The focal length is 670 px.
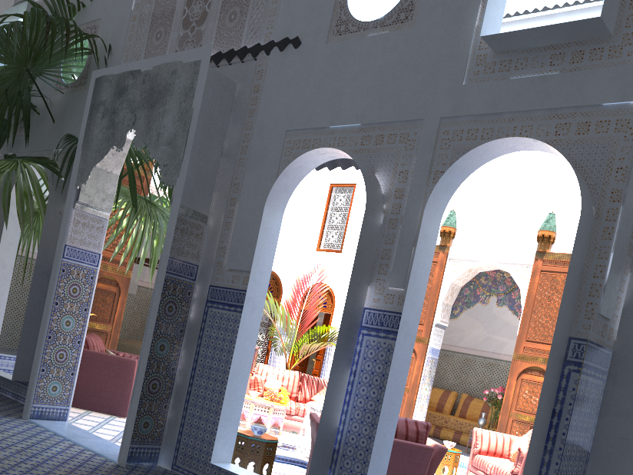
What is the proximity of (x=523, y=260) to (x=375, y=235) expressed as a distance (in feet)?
16.2

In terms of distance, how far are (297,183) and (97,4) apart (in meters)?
2.86

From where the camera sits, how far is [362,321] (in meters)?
3.15

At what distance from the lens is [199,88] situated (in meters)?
3.93

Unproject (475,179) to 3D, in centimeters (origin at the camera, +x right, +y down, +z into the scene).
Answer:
(189, -66, 838)

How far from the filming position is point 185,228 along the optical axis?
12.9ft

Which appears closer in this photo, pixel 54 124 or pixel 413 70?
pixel 413 70

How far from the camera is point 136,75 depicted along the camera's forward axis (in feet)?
14.4

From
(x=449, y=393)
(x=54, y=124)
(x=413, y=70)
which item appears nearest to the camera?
(x=413, y=70)

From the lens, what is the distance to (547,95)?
2.88 metres

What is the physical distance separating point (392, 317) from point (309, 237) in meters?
6.80

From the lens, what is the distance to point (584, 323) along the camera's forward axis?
2.52 metres

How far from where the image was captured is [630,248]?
2735mm

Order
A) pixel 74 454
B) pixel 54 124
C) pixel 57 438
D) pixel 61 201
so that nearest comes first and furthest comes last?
pixel 74 454 → pixel 57 438 → pixel 61 201 → pixel 54 124

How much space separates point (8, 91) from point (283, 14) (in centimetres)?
246

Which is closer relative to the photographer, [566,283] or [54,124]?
[566,283]

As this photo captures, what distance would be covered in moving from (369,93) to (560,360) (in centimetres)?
164

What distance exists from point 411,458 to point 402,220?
147cm

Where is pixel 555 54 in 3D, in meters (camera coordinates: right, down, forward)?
(0.95, -0.71, 2.92)

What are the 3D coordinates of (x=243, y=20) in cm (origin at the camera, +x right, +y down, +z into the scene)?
(-44, -127, 429)

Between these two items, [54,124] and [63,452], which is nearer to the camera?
[63,452]

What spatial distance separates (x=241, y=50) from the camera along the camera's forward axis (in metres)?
4.17

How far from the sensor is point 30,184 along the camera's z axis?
5556mm
